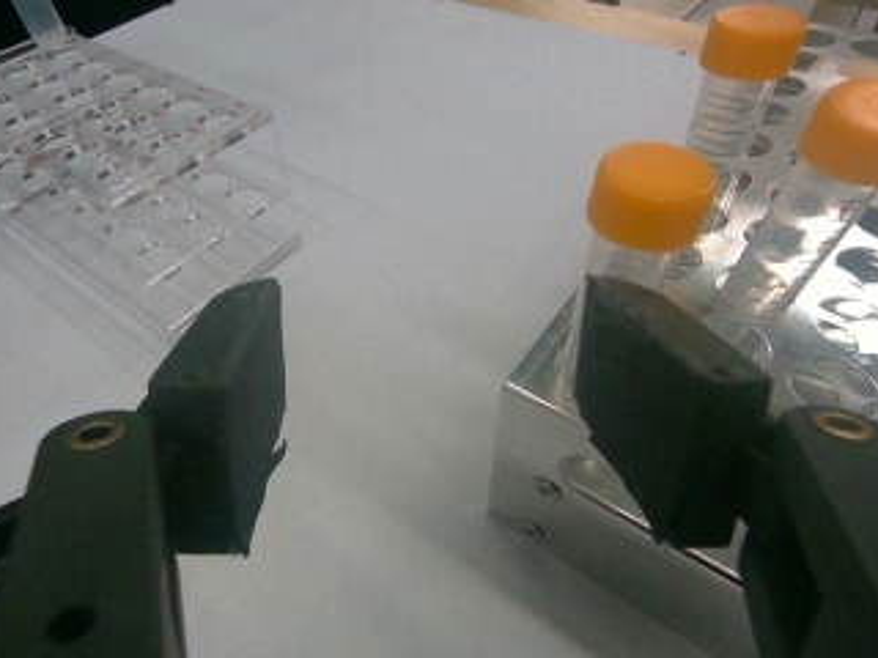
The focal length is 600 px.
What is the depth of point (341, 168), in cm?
33.6
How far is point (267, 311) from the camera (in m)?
0.096
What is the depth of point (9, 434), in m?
0.232
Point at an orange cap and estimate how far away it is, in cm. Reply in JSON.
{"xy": [654, 185], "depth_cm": 10.4}
